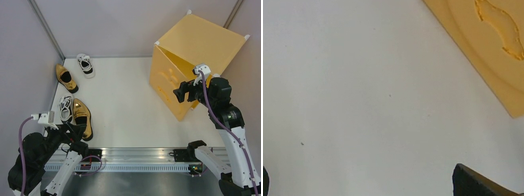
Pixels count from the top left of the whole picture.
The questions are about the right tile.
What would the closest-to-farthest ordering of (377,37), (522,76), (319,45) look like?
(319,45)
(377,37)
(522,76)

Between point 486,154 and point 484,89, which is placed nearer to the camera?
point 486,154

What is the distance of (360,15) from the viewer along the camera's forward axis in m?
0.599

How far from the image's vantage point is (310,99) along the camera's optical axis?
0.477m

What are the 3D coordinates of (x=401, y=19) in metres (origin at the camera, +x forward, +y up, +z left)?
(0.649, 0.157, -0.014)

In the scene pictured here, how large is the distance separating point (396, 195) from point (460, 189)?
0.367 m

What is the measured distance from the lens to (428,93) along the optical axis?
60.5 centimetres

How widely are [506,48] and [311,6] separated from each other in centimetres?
39.3

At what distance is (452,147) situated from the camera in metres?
0.579

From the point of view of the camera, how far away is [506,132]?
667 mm

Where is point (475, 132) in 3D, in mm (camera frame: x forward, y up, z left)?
(624, -68, -159)

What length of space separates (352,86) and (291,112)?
0.386 feet

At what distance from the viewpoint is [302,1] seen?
546mm

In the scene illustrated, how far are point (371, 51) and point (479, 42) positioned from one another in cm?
24.8

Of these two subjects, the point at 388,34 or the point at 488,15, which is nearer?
the point at 388,34

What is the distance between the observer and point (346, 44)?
0.556 m

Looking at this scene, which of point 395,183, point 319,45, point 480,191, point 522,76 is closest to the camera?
point 480,191

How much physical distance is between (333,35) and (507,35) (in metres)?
0.349

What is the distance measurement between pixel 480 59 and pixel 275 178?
0.490 metres

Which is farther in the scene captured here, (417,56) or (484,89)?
(484,89)

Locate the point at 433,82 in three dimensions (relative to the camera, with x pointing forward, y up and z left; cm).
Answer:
(62.2, 3.0, -7.5)

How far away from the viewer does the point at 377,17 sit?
61.9 centimetres

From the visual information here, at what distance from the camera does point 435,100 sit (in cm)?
60.5
